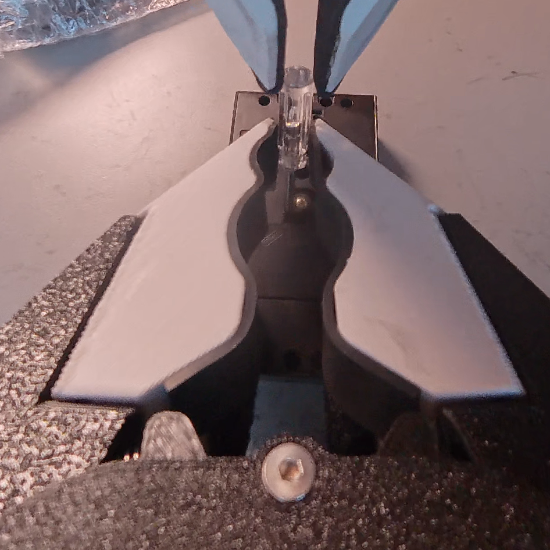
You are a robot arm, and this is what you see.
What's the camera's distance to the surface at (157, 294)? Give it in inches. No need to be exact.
around 3 in
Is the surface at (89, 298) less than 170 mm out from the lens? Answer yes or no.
yes
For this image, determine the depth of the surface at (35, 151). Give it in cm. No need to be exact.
around 20 cm
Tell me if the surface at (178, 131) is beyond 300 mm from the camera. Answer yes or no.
no
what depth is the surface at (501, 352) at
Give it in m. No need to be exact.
around 0.07 m
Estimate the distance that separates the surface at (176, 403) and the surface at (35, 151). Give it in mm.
around 174 mm
